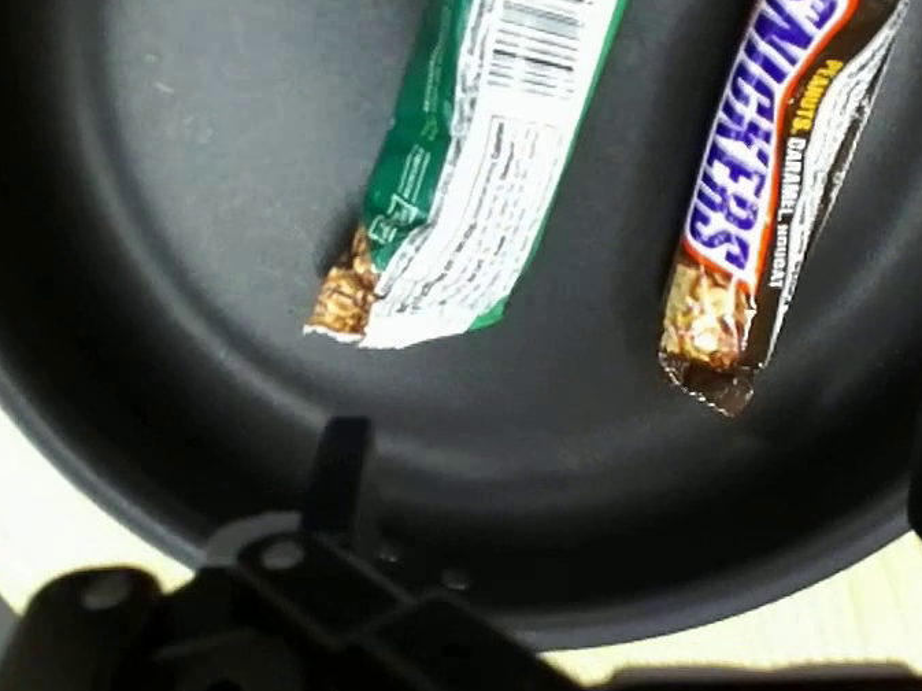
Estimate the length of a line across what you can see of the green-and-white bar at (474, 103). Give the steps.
Physical span ≈ 4.4 cm
Edges: (404, 79), (576, 139)
Apparent span = √((576 − 404)² + (139 − 79)²) = 182 px
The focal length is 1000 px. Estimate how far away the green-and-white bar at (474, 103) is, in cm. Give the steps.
Depth = focal length × physical span ÷ apparent span = 1000 × 4.4 ÷ 182 = 24.2 cm
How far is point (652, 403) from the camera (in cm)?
30.4
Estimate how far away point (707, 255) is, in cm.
25.8
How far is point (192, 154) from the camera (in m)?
0.257
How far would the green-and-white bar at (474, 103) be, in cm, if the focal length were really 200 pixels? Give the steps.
Depth = focal length × physical span ÷ apparent span = 200 × 4.4 ÷ 182 = 4.8 cm
